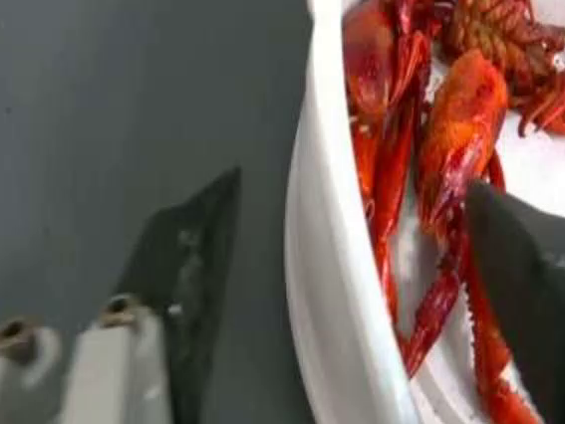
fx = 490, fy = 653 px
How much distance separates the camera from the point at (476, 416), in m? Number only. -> 0.172
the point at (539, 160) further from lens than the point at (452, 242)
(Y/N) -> Y
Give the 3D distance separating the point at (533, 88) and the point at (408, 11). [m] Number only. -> 0.060
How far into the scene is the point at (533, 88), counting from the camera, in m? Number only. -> 0.185
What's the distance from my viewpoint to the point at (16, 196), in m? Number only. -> 0.159
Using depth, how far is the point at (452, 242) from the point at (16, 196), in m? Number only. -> 0.140
